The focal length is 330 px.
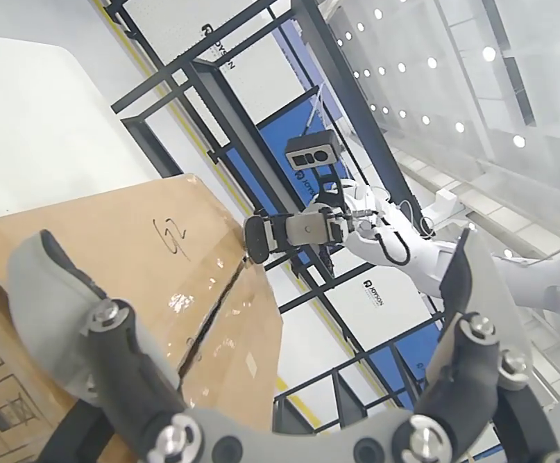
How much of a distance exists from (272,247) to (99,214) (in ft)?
0.767

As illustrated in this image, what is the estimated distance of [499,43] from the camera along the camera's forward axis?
4590mm

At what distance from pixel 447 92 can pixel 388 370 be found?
472.7cm

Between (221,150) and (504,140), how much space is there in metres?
5.062

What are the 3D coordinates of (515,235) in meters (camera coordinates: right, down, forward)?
(3.899, 0.071, 5.188)

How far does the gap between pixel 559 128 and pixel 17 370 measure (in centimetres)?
656.4

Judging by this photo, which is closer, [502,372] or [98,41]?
[502,372]

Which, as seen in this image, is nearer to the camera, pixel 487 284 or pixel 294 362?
pixel 487 284

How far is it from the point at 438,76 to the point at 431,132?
40.45 inches

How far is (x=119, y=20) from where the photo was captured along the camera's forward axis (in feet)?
8.650

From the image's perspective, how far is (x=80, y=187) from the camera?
482 mm

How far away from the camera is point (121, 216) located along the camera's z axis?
0.832 ft

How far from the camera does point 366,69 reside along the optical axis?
5818mm

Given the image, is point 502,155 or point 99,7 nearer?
point 99,7

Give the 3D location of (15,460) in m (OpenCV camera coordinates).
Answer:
(-0.125, 0.108, 0.156)

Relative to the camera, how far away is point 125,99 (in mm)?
870

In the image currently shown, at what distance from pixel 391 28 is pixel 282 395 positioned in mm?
5847

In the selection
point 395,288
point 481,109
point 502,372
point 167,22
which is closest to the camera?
point 502,372

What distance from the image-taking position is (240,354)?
11.89 inches

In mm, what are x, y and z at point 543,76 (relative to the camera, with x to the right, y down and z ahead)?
(3888, -2275, 4433)

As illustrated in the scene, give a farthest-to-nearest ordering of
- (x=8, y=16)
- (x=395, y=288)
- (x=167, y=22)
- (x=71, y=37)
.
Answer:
(x=395, y=288) → (x=167, y=22) → (x=71, y=37) → (x=8, y=16)

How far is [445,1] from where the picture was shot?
451.6 cm

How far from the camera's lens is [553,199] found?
5034 millimetres
